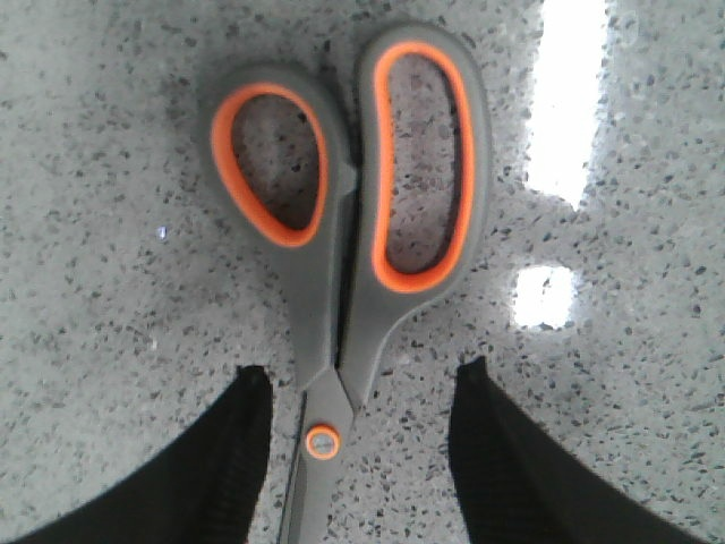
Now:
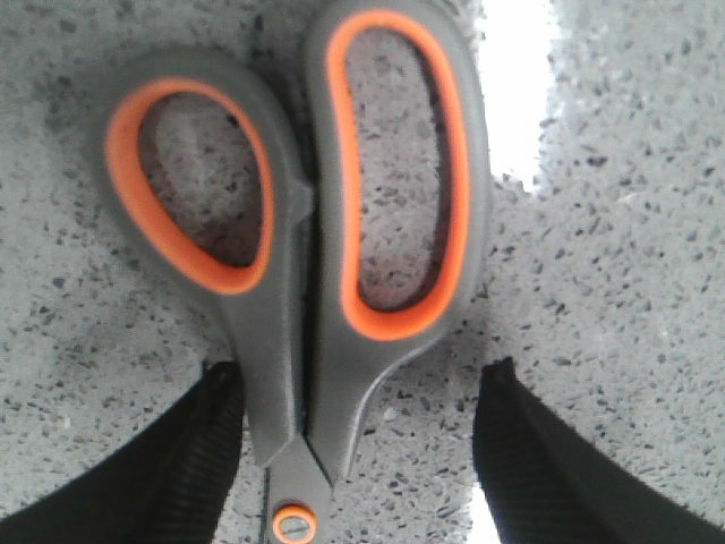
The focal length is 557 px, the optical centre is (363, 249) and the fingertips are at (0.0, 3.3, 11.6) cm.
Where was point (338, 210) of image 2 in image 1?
[374, 189]
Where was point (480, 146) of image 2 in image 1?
[485, 148]
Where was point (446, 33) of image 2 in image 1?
[463, 60]
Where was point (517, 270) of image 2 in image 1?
[512, 248]
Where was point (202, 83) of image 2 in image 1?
[282, 87]
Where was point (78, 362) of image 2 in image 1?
[169, 296]
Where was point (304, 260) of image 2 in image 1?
[346, 226]
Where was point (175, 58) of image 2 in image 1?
[264, 68]
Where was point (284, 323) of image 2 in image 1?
[328, 273]
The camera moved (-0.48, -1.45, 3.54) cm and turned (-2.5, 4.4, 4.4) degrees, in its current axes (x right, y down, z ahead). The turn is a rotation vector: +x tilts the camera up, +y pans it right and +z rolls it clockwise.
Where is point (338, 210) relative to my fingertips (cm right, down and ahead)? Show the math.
Match in image 1: (374, 189)
Lens distortion: small
Without the rotation = (374, 189) rotated by (2.5, -4.4, -4.4) degrees = (326, 165)
Shift in y = 165 - 210 = -45 px
Pixels from centre = 165 - 249 = -84 px
Depth = (focal length * move down - pixels from centre * move ahead) / shift = (557 * (-1.45) - (-84) * 3.54) / (-45) = (-807.65 - (-297.36)) / (-45) = -510.29 / (-45) = 11.3 cm
Right of the camera = (x - centre x) * depth / focal length = (338 - 363) * 11.3 / 557 = -0.5 cm
Down from the camera = (y - centre y) * depth / focal length = (210 - 249) * 11.3 / 557 = -0.8 cm
Offset = (right, down, depth) - fingertips = (-0.5, -0.8, 11.3) - (0.0, 3.3, 11.6) = (-0.5, -4.1, -0.3) cm
Between the fingers? no
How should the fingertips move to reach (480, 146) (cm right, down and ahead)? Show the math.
Match in image 1: (485, 148)
Lens distortion: small
Without the rotation = (485, 148) rotated by (2.5, -4.4, -4.4) degrees = (433, 117)
Shift in x = 433 - 480 = -47 px
Pixels from centre = 433 - 363 = 70 px
Depth = (focal length * move right - pixels from centre * move ahead) / shift = (557 * (-0.48) - 70 * 3.54) / (-47) = (-267.36 - 247.8) / (-47) = -515.16 / (-47) = 11.0 cm
Right of the camera = (x - centre x) * depth / focal length = (480 - 363) * 11.0 / 557 = 2.3 cm
Down from the camera = (y - centre y) * depth / focal length = (146 - 249) * 11.0 / 557 = -2.0 cm
Offset = (right, down, depth) - fingertips = (2.3, -2.0, 11.0) - (0.0, 3.3, 11.6) = (2.3, -5.3, -0.6) cm
Between the fingers? no
